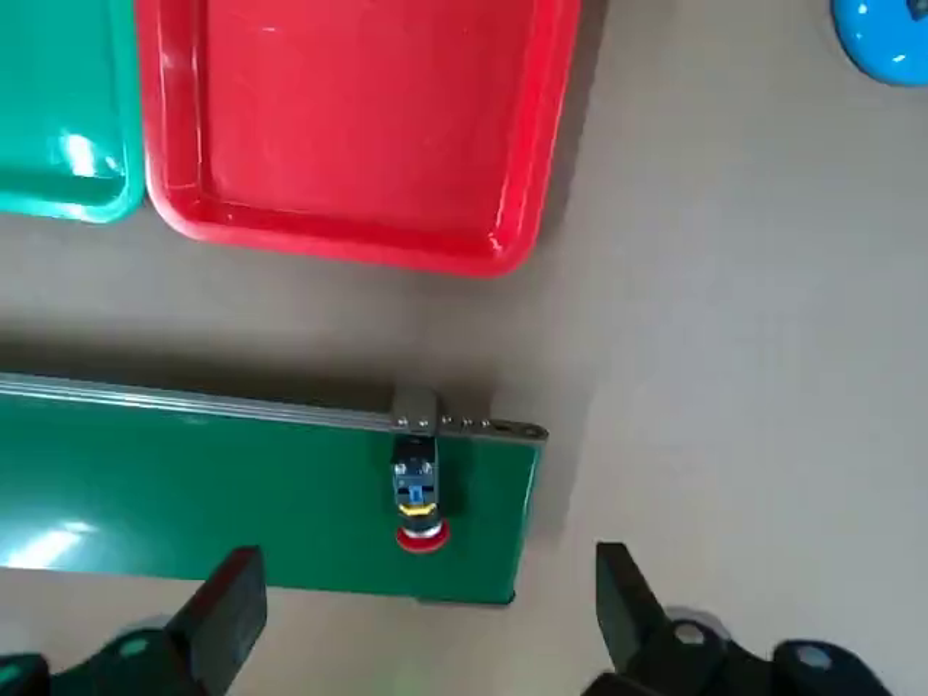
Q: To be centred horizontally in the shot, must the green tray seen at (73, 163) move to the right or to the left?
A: Right.
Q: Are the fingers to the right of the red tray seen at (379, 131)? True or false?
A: True.
